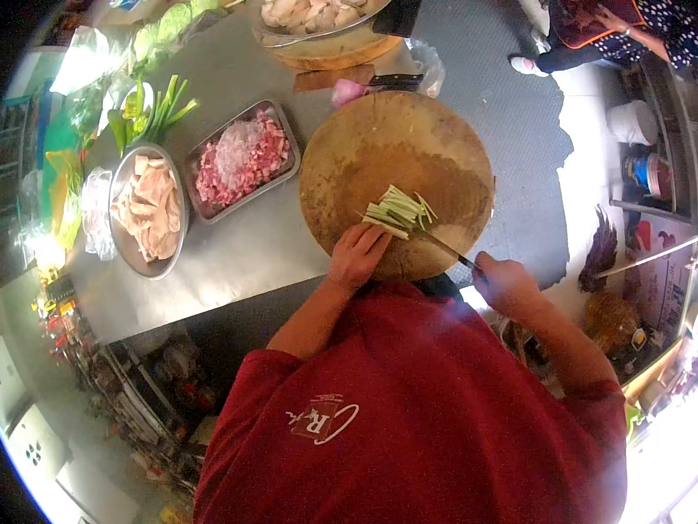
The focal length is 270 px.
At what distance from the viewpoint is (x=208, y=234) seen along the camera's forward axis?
0.645 meters

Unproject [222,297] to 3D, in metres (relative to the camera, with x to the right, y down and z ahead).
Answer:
(-0.356, 0.094, 0.683)

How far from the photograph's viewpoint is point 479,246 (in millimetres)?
1236

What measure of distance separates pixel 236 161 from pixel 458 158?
1.447 feet

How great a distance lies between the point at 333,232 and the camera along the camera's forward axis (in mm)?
512

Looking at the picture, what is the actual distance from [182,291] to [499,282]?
803 millimetres

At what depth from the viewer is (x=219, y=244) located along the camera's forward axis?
652mm

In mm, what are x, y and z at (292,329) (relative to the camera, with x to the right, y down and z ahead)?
(-92, 107, 415)

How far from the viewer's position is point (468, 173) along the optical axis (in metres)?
0.438

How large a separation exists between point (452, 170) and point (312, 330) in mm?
369

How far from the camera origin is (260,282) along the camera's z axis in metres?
0.671

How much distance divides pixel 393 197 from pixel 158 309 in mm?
824

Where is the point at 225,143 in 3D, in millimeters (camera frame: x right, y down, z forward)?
(-262, -245, 476)

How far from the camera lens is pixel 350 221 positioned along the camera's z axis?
0.503m

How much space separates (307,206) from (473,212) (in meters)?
0.314

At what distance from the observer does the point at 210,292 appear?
68.4cm

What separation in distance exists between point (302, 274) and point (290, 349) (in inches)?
11.86

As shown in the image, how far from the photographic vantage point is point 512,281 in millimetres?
344
